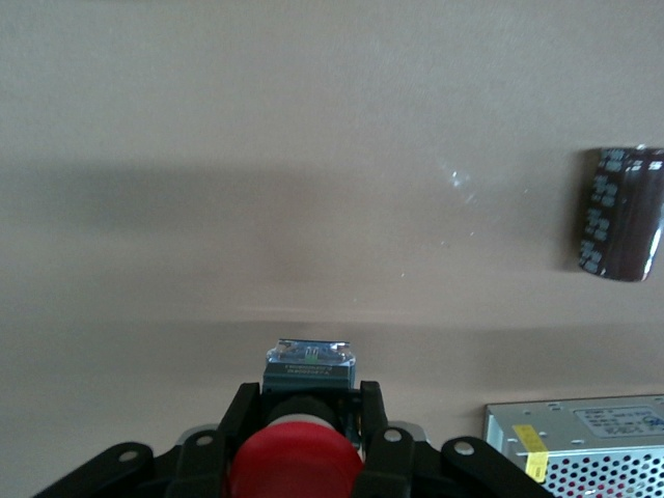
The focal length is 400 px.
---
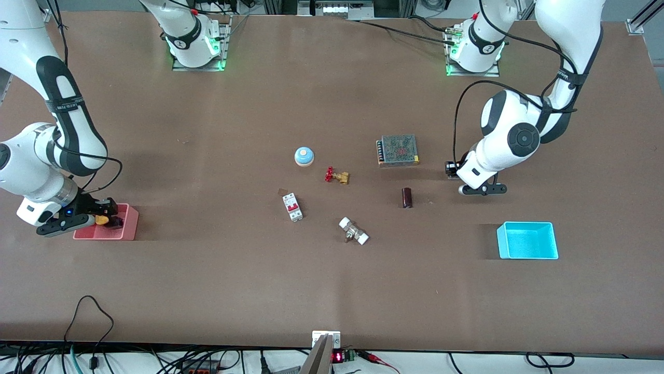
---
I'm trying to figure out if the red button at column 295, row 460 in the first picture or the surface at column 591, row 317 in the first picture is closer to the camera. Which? the red button at column 295, row 460 in the first picture
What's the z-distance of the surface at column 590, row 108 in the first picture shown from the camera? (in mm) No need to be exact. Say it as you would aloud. one hundred ninety millimetres
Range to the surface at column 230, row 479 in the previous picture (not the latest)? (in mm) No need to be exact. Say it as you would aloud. one hundred seven millimetres
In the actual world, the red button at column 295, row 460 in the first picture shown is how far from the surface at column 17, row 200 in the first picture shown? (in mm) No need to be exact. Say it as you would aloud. one hundred eighty-one millimetres
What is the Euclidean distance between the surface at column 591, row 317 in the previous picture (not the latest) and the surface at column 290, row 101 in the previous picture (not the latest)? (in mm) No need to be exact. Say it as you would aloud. one hundred ninety-seven millimetres
